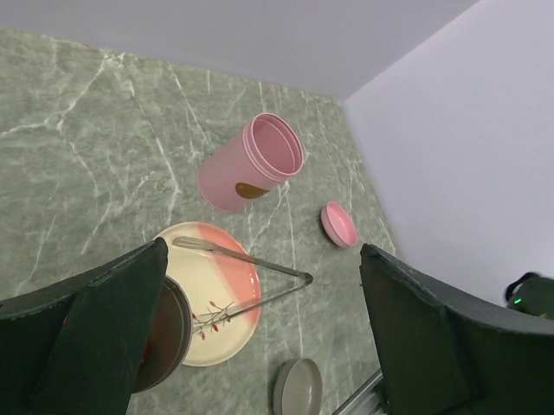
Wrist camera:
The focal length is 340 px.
(1) How wide does the hand have to open to take the pink container @ (x=228, y=186)? Roughly is fine.
Solution: Around 97mm.
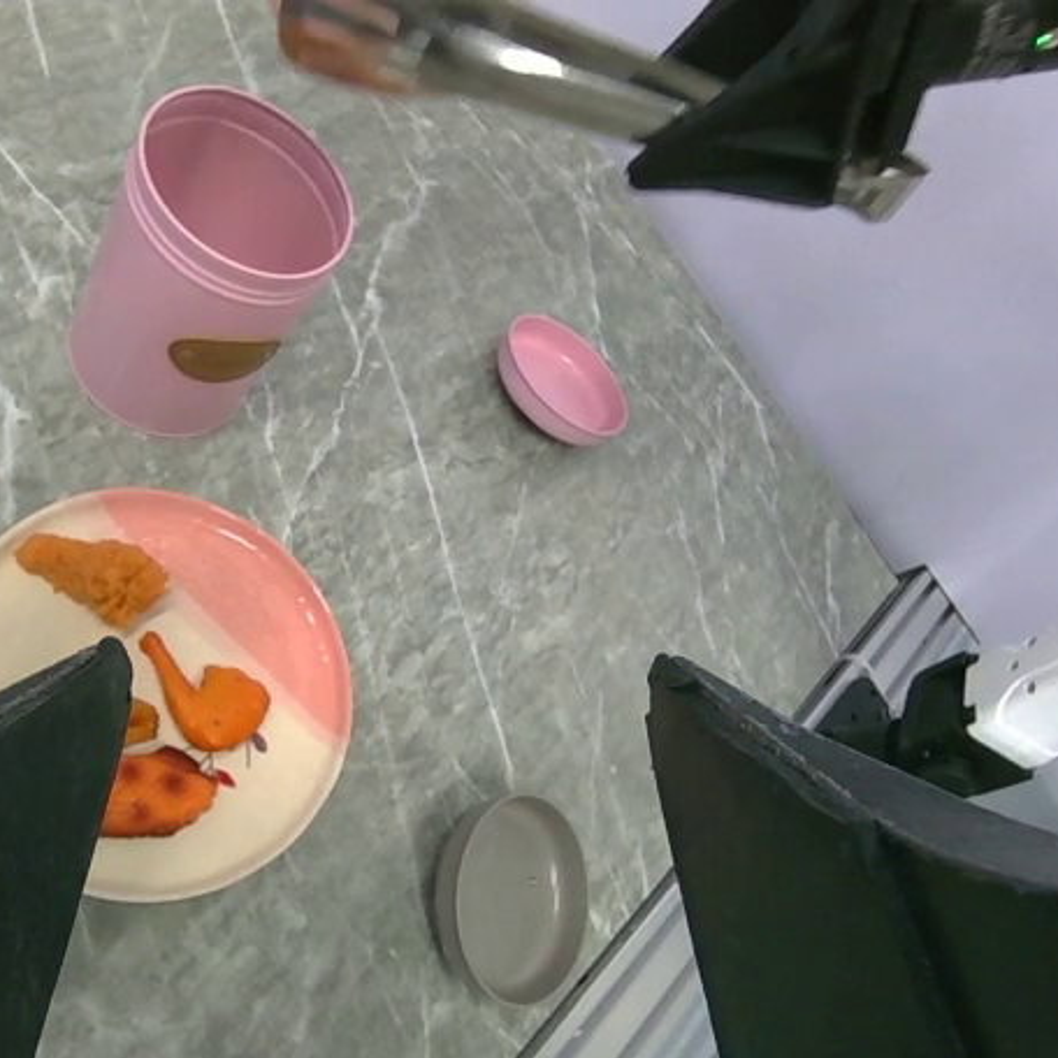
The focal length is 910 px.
(2) How wide does the hand have to open to take the pink cup? Roughly is fine.
Solution: Around 97mm.
